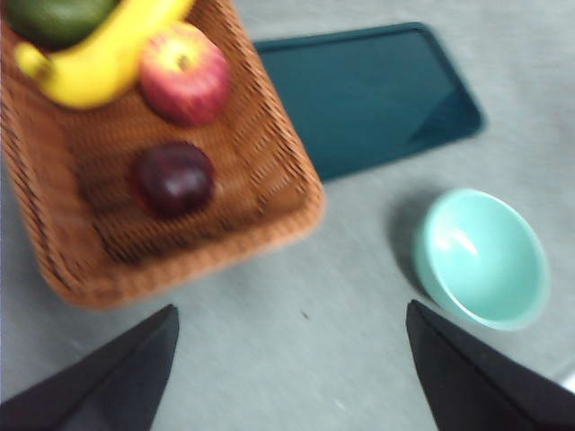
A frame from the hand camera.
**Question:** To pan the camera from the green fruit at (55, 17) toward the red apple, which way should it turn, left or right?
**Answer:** right

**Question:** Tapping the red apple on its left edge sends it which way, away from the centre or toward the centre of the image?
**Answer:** toward the centre

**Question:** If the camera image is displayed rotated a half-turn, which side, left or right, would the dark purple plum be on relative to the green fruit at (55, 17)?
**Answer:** left

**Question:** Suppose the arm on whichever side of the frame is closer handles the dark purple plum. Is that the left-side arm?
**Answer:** yes

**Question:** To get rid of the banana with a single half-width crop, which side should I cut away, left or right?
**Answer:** left

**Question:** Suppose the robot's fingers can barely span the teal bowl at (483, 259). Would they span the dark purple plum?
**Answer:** yes

